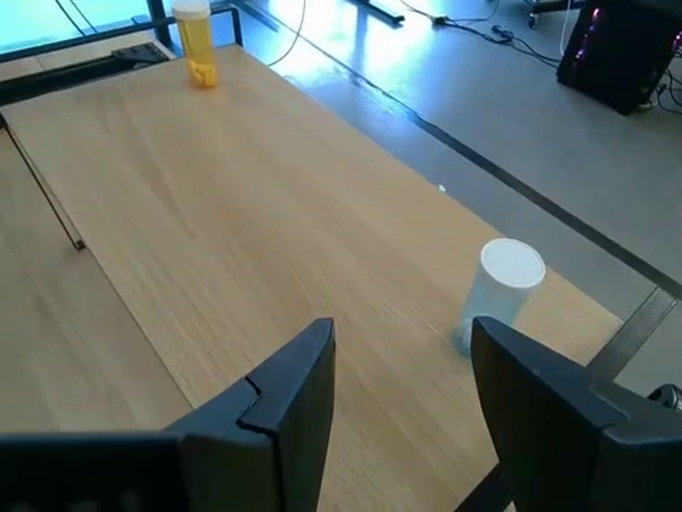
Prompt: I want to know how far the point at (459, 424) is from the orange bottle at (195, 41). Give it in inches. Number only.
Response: 12.4

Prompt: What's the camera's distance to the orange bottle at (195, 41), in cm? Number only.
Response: 34.2

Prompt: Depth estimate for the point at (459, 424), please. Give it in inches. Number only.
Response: 7.7

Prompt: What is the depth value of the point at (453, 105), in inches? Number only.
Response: 89.8

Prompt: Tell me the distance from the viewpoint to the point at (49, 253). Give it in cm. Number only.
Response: 44.2

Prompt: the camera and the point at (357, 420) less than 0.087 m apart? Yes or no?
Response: no

